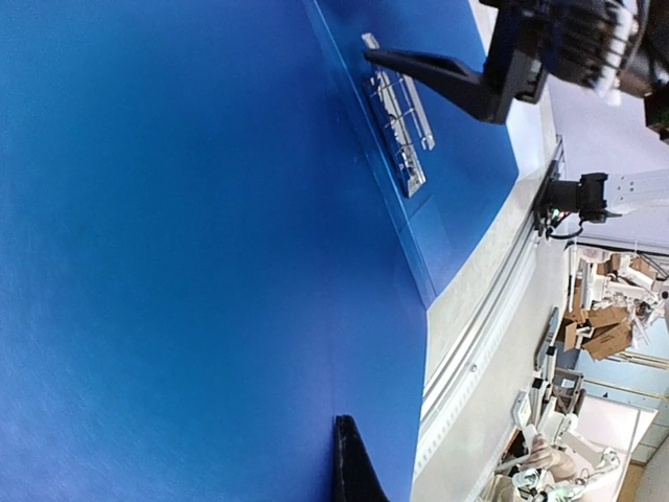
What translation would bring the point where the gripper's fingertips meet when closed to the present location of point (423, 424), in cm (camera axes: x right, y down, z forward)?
(10.2, 14.6, 26.4)

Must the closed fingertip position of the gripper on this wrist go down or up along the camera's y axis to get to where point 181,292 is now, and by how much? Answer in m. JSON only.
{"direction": "up", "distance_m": 0.031}

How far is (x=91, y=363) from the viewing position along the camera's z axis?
12.9 cm

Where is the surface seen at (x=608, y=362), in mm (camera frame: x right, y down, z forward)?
(3489, 1462, 3392)

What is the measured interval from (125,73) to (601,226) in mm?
1005

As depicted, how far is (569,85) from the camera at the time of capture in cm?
59.5

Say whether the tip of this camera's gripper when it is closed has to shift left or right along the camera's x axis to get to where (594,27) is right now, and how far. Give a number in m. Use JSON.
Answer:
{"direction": "right", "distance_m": 0.085}

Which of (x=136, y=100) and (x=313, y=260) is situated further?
(x=313, y=260)

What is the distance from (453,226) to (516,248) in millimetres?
223

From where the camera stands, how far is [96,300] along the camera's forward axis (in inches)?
5.22

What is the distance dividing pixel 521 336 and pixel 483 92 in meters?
0.551

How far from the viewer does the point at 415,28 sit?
270mm

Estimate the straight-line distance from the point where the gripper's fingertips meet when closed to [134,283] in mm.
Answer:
110

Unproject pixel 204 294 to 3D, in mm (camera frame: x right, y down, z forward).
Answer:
(-62, 24, 166)

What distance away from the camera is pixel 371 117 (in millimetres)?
240

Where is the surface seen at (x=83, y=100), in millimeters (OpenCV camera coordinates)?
(-110, -64, 122)

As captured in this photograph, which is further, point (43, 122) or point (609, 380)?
point (609, 380)

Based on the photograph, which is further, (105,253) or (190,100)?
(190,100)

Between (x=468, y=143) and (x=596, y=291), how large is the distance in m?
1.328

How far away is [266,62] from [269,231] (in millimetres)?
97

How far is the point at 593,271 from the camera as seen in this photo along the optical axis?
1.225 meters

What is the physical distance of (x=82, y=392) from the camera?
0.407 feet

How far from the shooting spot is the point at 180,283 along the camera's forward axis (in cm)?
15.8

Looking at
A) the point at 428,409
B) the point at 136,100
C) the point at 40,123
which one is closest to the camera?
the point at 40,123

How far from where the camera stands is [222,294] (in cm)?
17.2

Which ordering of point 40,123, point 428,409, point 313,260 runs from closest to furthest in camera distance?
1. point 40,123
2. point 313,260
3. point 428,409
